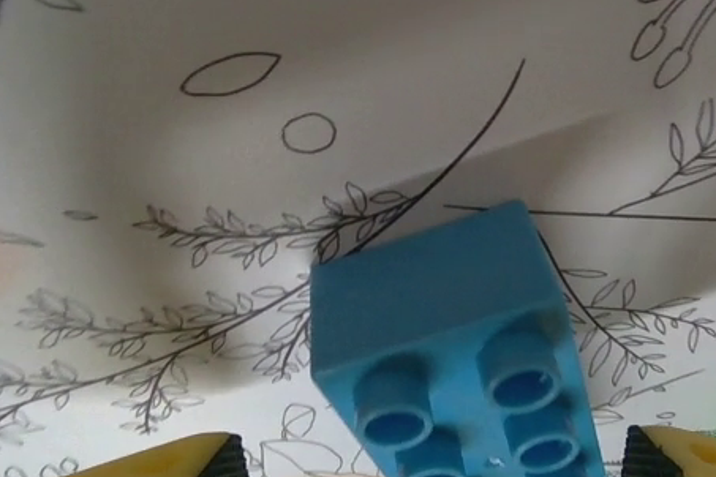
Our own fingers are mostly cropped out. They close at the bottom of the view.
Question: To center the blue brick at column 463, row 383 on the gripper's axis, what sideways and vertical motion is required? Tell me briefly.
Answer: Shift 0.003 metres right and 0.020 metres up.

Question: What's the range from the camera to the blue brick at column 463, row 383? Tell me briefly.
Answer: It's about 0.079 metres away.

